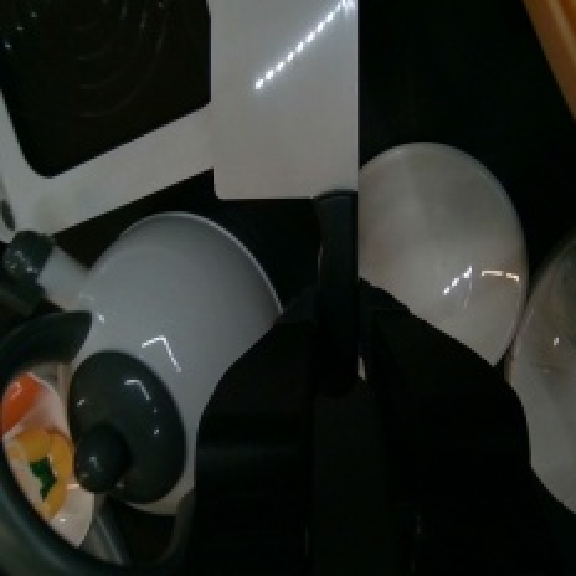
Give me the width of the black cleaver handle, please. I need it in mm.

13 millimeters

how far away is the blade near column 289, row 78 from the black cleaver handle near column 338, row 291
(A) 51 millimeters
(B) 15 millimeters
(C) 28 millimeters

A

How far back from the lens is the black cleaver handle?
(A) 249 millimeters
(B) 123 millimeters

B

